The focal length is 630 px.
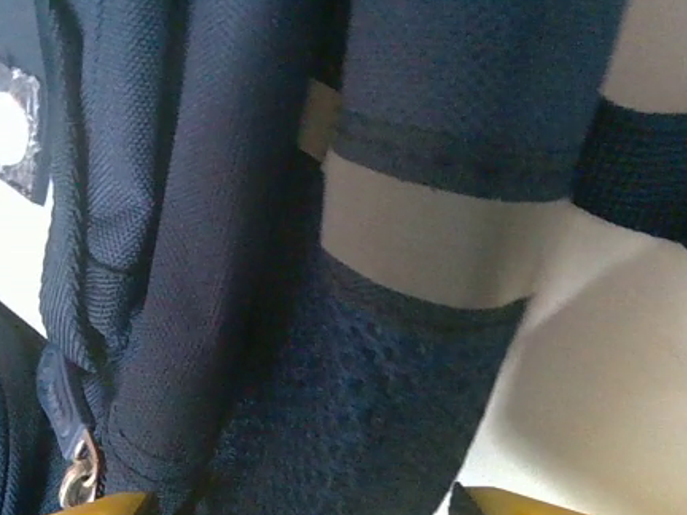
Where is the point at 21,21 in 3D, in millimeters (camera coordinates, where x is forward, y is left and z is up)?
(111, 58, 43)

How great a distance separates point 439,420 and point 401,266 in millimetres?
20

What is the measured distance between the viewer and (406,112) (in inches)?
2.64

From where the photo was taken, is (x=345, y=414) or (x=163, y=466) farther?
(x=163, y=466)

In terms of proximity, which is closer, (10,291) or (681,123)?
(681,123)

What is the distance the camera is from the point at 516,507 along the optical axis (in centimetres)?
8.1

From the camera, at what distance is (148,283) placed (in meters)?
0.104

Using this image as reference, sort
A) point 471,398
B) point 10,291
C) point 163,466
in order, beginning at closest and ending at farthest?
point 471,398
point 163,466
point 10,291

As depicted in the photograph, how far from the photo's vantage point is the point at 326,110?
88 millimetres

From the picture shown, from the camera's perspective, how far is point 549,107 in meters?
0.066

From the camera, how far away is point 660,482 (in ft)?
0.299

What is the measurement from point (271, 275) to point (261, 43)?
3.3 cm

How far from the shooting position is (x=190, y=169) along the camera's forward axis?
0.088 metres

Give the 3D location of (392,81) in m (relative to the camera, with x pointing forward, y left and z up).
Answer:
(0.067, -0.005, 0.018)

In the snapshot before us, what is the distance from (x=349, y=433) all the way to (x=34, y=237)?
8.2 centimetres

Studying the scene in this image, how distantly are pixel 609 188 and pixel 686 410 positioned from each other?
0.032m

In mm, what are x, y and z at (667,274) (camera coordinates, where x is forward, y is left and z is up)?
(89, -44, -2)

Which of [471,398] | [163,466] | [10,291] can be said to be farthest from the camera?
[10,291]

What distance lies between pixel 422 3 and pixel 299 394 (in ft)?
0.162

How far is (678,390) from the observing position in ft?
0.291

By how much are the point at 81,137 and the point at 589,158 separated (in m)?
0.079

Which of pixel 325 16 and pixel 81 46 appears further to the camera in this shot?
pixel 81 46

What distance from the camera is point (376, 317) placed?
0.074 metres
